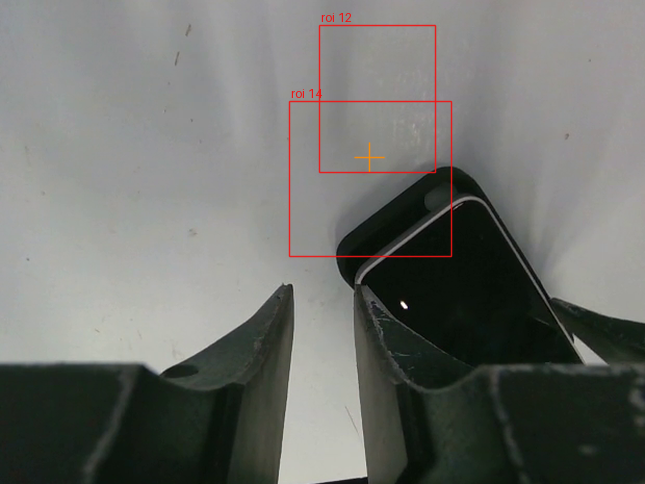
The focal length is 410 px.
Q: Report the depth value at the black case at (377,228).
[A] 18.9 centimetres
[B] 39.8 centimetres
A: [A] 18.9 centimetres
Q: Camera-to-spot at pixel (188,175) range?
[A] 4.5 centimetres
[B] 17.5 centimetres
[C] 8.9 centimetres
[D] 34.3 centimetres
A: [B] 17.5 centimetres
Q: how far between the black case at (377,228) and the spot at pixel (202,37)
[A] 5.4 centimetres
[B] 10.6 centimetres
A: [B] 10.6 centimetres
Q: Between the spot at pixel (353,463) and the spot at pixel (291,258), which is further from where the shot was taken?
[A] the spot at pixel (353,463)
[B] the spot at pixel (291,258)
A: [A] the spot at pixel (353,463)
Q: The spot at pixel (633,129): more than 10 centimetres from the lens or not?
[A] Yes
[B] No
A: [A] Yes
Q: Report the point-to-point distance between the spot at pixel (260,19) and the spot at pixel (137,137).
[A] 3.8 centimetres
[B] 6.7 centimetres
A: [B] 6.7 centimetres
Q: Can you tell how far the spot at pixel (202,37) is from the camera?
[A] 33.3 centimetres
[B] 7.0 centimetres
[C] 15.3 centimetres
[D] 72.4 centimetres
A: [C] 15.3 centimetres
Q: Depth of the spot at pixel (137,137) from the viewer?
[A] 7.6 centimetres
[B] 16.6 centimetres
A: [B] 16.6 centimetres
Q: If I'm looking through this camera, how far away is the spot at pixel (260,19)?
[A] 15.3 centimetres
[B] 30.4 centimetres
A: [A] 15.3 centimetres
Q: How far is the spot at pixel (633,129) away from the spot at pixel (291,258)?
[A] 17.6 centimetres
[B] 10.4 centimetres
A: [A] 17.6 centimetres
